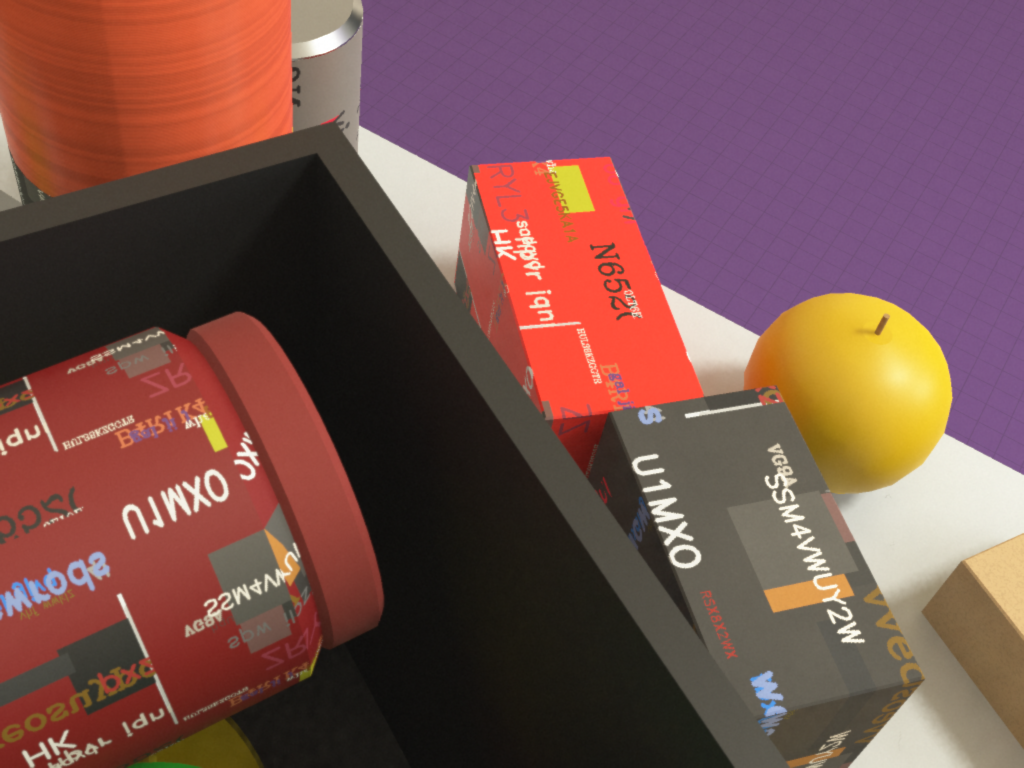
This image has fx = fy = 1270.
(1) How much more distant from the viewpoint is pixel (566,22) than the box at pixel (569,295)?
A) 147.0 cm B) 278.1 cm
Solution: A
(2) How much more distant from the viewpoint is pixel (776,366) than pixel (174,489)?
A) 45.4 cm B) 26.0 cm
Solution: B
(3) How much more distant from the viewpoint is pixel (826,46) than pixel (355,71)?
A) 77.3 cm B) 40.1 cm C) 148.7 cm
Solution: C
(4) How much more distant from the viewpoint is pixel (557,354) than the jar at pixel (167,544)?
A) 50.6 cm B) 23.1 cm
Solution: B
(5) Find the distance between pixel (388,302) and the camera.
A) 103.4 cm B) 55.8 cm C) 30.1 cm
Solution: C
